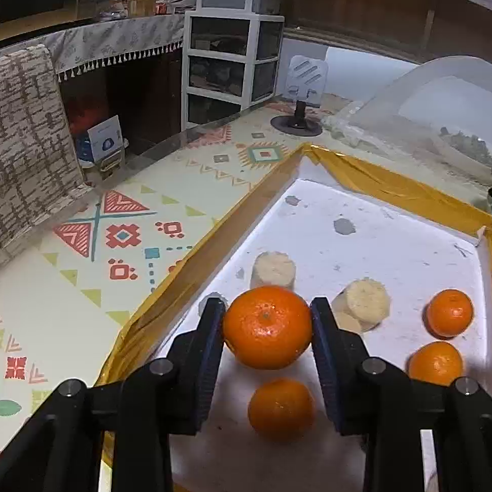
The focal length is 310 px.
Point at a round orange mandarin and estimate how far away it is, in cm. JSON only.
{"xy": [268, 327], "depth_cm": 10.2}
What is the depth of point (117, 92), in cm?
152.6
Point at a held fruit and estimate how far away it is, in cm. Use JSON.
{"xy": [280, 410], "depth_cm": 13.0}
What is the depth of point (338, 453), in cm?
13.4
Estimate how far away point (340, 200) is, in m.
0.32
